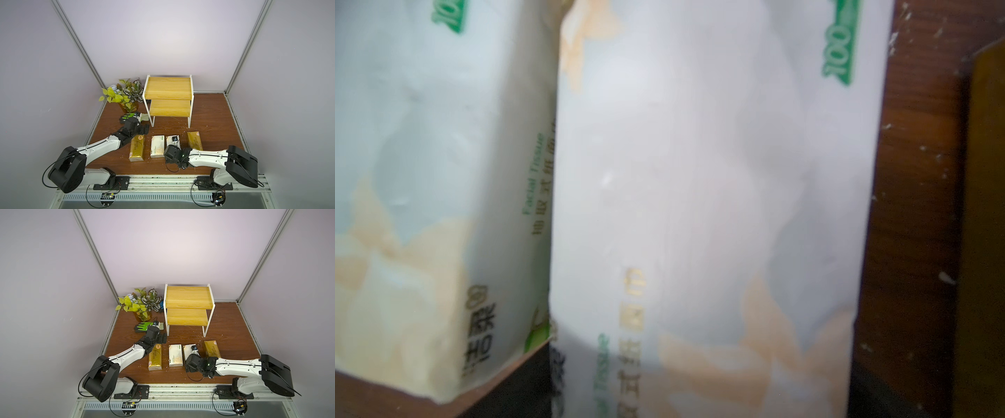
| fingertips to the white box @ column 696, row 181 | 6.8cm |
